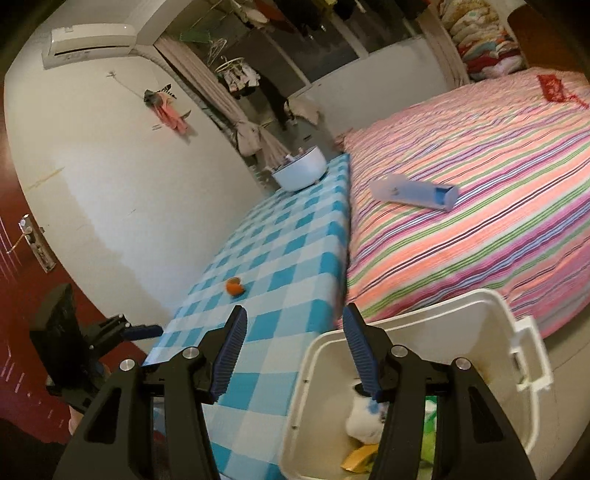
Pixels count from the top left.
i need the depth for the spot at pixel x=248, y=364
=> Roughly 28 centimeters.
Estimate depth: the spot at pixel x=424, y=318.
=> Roughly 18 centimeters from the viewpoint.
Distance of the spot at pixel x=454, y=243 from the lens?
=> Maybe 23 centimeters.
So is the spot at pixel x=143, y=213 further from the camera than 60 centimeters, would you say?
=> Yes
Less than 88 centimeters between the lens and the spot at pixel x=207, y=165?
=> No
